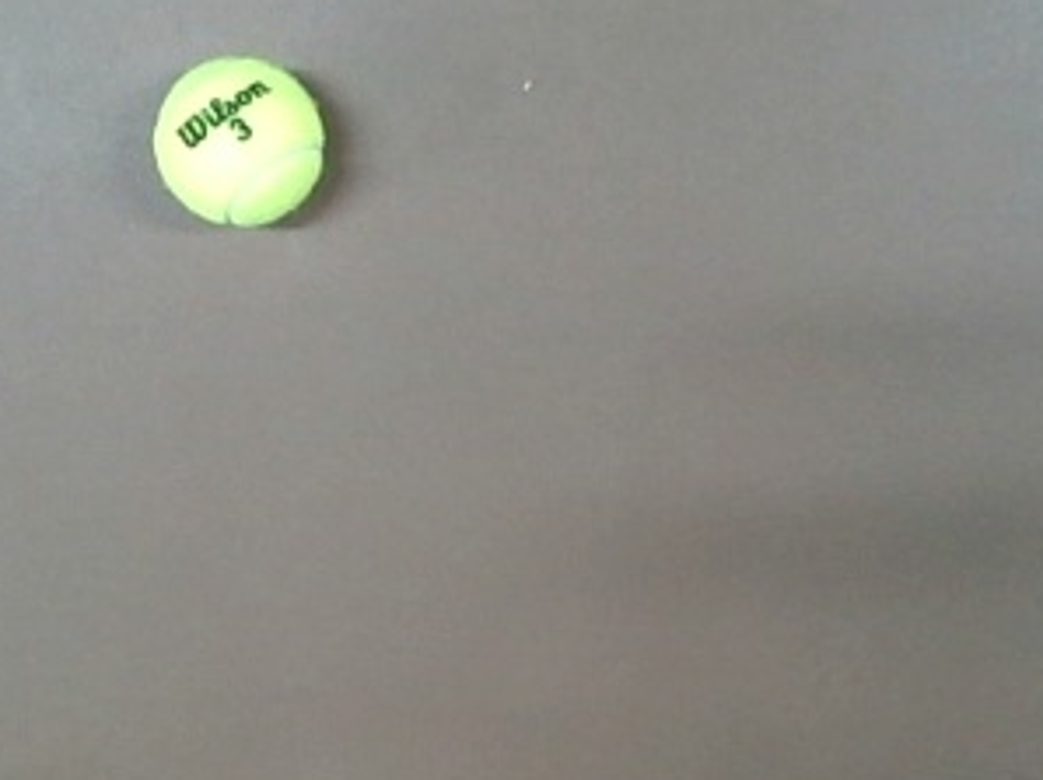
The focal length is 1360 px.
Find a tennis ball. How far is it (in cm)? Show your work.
Pixel: (236, 124)
Opposite edges: (155, 141), (323, 141)
Size in pixels = 323 - 155 = 168 px
True size ~ 6.7 cm
Distance = focal length * true size / size in pixels = 1360 * 6.7 / 168 = 54.2 cm
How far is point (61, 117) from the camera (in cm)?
59.3
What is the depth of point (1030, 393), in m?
0.607
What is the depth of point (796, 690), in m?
0.630
